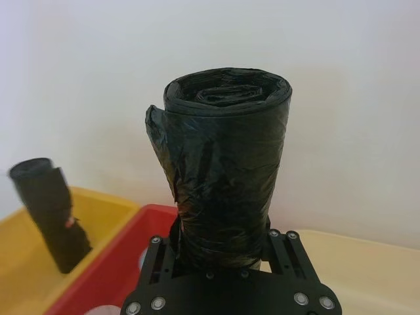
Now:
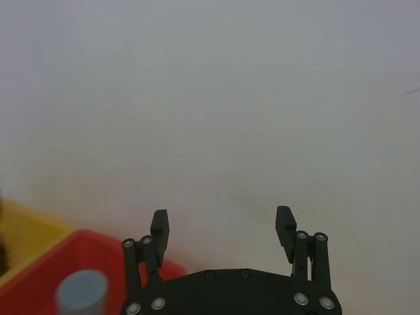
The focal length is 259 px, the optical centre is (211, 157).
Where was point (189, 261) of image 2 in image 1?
[313, 222]
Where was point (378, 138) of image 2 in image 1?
out of view
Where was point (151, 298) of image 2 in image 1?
on the gripper
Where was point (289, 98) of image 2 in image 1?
out of view
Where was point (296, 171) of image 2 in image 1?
out of view
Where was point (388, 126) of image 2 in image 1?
out of view
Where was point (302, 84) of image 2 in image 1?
out of view
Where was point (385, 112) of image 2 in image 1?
out of view
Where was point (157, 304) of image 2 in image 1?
on the gripper
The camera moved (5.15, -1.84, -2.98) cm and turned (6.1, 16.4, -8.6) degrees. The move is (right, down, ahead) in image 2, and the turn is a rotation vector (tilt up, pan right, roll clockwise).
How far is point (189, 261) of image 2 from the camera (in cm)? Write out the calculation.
Same point in image 1: (313, 222)
Lens distortion: small
Corrected for the turn = (313, 222) rotated by (-6.1, -16.4, 8.6) degrees = (224, 256)
Parallax in x = 224 − 189 = 35 px
Pixels from centre = 224 − 211 = 13 px
Depth = (focal length × move right − pixels from centre × move ahead) ÷ parallax = (259 × 5.15 − 13 × (-2.98)) ÷ 35 = (1333.85 − (-38.74)) ÷ 35 = 1372.59 ÷ 35 = 39.2 cm
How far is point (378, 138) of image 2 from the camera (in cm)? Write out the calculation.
Same point in image 1: out of view, so can't triangulate
Depth ≈ 25.8 cm
